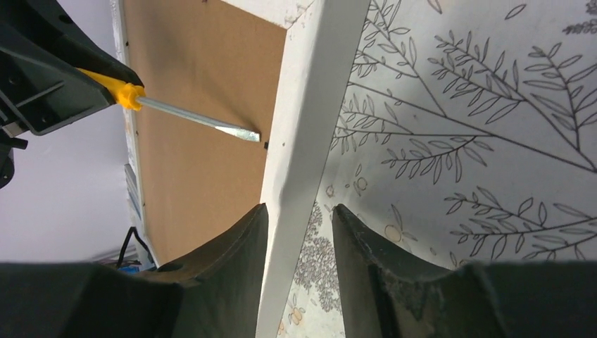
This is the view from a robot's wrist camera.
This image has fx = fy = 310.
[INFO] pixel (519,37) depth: 9 cm.
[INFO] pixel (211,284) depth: 6 cm.
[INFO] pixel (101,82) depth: 20 cm.
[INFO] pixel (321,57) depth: 12 cm.
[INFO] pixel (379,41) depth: 12 cm.
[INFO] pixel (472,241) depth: 11 cm.
